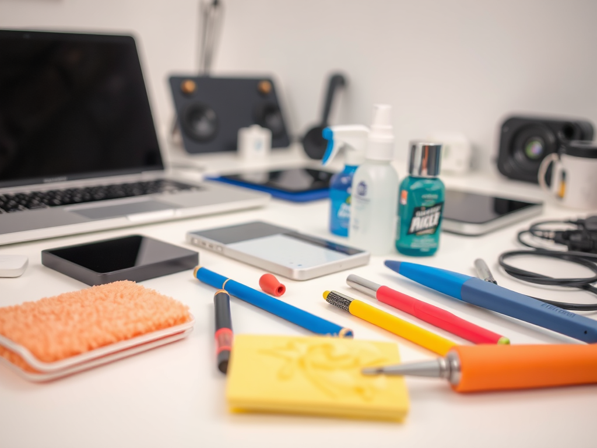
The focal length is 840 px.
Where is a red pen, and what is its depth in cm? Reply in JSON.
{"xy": [427, 312], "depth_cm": 48.9}
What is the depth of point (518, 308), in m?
0.49
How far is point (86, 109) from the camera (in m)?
0.75
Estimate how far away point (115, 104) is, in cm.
77.4
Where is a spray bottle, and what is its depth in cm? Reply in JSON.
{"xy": [376, 189], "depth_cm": 58.8}
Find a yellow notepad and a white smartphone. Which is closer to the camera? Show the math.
Yellow notepad: at (314, 377), depth: about 40.8 cm
White smartphone: at (280, 249), depth: about 58.6 cm
Depths: 40.8 < 58.6
Answer: yellow notepad
